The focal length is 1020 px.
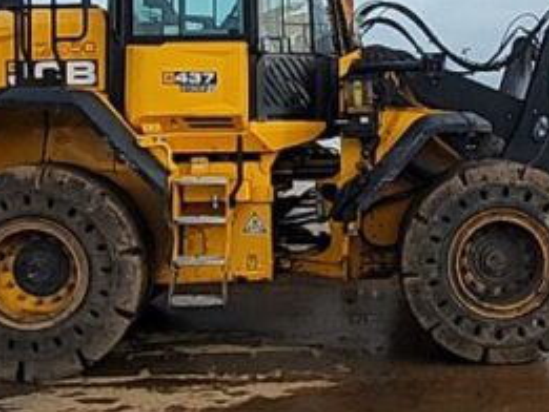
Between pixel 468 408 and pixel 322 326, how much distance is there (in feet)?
6.69

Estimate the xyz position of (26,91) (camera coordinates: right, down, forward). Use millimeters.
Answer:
(-1357, -638, 5747)

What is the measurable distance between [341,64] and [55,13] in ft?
5.54

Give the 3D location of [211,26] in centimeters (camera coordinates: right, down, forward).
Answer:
(-36, -104, 590)

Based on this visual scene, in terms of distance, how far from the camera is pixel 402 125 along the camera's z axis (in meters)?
5.87

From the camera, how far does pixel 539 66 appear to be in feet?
20.2

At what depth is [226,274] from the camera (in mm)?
5890

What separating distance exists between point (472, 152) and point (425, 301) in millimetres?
995

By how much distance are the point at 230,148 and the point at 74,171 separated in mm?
879

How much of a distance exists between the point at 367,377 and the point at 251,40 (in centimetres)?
203

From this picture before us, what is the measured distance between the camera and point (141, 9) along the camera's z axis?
19.3 feet

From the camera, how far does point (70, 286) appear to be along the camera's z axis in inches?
229

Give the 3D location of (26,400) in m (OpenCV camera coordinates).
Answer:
(-1.29, 1.01, 5.56)

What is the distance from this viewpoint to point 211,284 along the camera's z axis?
6502mm

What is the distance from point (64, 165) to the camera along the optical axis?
600 cm

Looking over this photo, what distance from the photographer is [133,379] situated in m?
5.91

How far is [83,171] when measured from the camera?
596cm

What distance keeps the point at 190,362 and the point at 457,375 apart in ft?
5.34
